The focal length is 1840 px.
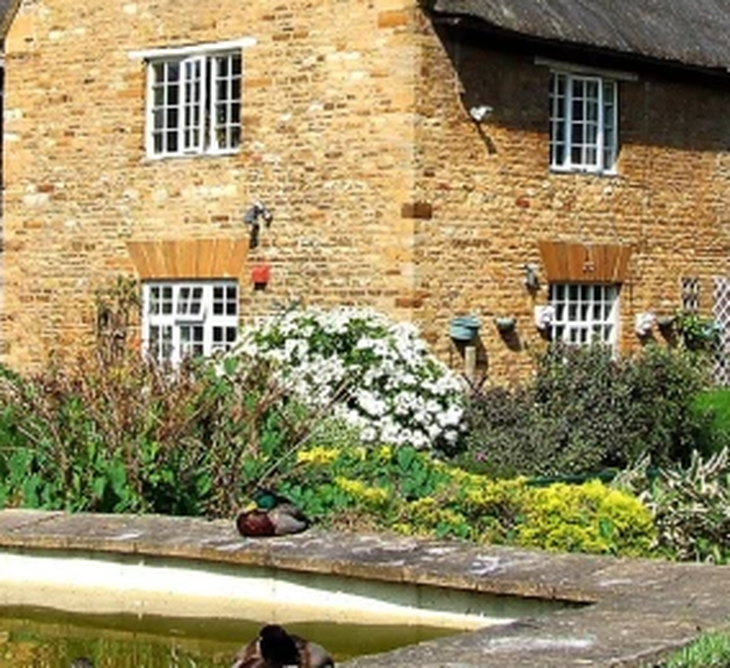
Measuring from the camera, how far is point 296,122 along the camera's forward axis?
19385mm

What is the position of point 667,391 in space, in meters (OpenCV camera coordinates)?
(2.93, 0.55, 18.10)

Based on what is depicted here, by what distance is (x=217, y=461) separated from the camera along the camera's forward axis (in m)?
10.6

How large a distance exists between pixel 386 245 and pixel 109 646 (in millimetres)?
11436

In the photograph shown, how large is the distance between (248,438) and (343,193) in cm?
851

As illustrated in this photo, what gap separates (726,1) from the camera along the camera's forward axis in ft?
77.1

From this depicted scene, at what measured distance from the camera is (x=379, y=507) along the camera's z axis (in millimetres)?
10619

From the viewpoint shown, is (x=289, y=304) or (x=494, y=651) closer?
(x=494, y=651)

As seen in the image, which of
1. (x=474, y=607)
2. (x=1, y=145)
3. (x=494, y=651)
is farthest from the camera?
(x=1, y=145)

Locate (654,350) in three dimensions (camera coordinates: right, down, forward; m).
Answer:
(2.87, 0.16, 18.48)

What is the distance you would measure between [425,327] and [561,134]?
10.8 ft

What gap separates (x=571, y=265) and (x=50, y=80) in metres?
6.60

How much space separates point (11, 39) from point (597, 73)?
7122 mm

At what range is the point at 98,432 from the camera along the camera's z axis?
418 inches

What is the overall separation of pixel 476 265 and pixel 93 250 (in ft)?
15.7

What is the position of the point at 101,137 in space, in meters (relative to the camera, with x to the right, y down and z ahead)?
(-3.07, -2.29, 21.24)

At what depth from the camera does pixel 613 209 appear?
69.0 ft

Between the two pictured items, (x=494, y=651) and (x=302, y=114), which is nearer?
(x=494, y=651)

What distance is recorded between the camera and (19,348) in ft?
72.5

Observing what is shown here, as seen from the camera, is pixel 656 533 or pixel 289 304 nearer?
pixel 656 533

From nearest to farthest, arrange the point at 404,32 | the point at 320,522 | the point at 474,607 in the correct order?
the point at 474,607
the point at 320,522
the point at 404,32

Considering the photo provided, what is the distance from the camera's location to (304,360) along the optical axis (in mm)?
17510

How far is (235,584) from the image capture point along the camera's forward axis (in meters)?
7.87
